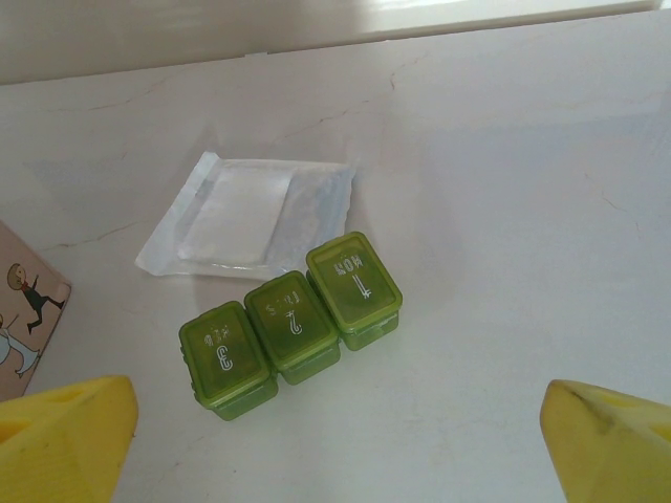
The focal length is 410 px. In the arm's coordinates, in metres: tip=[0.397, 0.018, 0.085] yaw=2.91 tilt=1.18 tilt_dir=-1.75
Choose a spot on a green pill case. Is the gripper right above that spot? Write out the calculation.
Green pill case: pixel (288, 326)
Where the gripper would land: (364, 476)
Error right in the picture ~ -0.027 m
Error up in the picture ~ 0.051 m
Picture right, in the arm's axes = (cos(yaw), sin(yaw)) = (cos(2.91), sin(2.91)) = (-0.973, 0.230)
Picture up, in the arm's axes = (-sin(yaw), cos(yaw)) = (-0.230, -0.973)
Move = error right * picture right + error up * picture up = -0.027 * (-0.973, 0.230) + 0.051 * (-0.230, -0.973) = (0.015, -0.056) m
Target = tip + move = (0.397, 0.018) + (0.015, -0.056) = (0.412, -0.038) m
Length of the move = sqrt(0.015**2 + (-0.056)**2) = 0.058 m
Lined up (within 0.02 m)? 0.058 >= 0.02, so no
